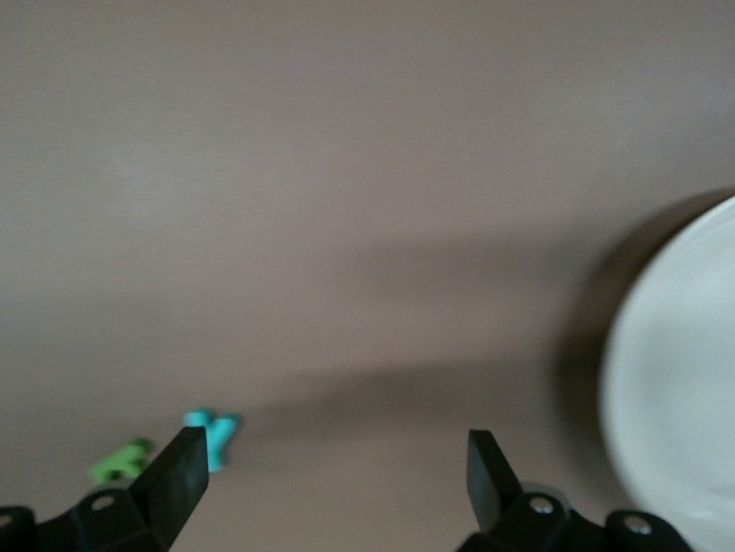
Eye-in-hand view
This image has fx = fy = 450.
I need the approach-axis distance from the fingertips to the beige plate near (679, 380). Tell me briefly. About 6.1 centimetres, forward only.
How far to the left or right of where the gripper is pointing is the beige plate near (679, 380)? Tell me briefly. Something like 17.0 centimetres to the right.
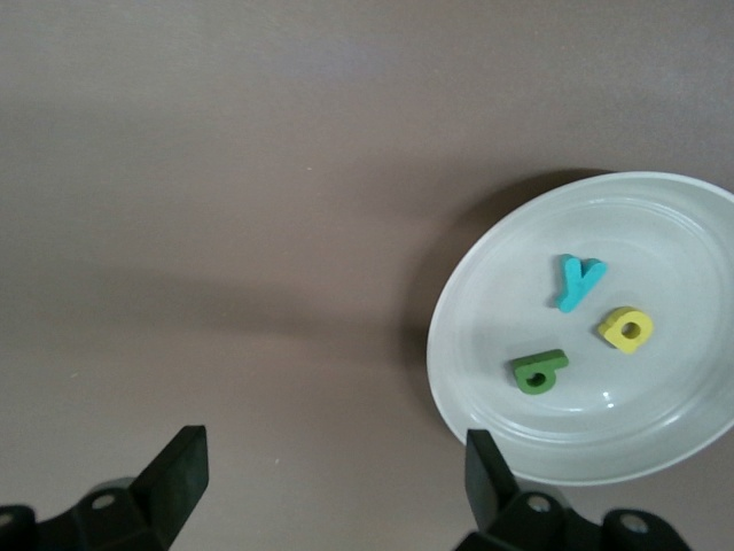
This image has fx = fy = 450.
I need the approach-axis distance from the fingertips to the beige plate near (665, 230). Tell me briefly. About 8.2 centimetres, forward only.
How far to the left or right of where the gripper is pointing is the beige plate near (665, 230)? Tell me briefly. Something like 17.2 centimetres to the right.
